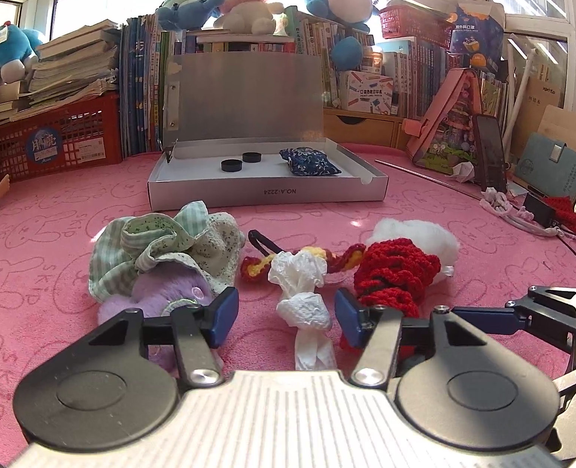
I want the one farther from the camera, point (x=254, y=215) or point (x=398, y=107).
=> Point (x=398, y=107) is deeper.
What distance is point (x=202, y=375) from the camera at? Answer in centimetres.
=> It's about 6.0 cm away.
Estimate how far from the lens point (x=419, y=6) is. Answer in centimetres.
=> About 49.0 cm.
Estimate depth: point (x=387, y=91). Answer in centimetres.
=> Maybe 56.5 cm.
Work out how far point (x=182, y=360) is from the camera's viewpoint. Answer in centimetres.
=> Looks like 6.5 cm.
